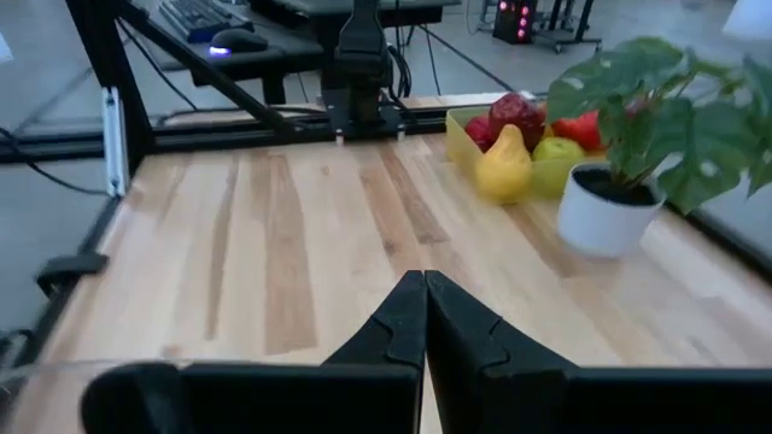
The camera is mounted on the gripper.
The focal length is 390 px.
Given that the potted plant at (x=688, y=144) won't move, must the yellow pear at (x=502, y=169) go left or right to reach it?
right
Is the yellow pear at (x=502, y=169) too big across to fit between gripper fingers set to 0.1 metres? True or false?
False
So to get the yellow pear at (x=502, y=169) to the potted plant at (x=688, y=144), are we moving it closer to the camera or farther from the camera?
closer
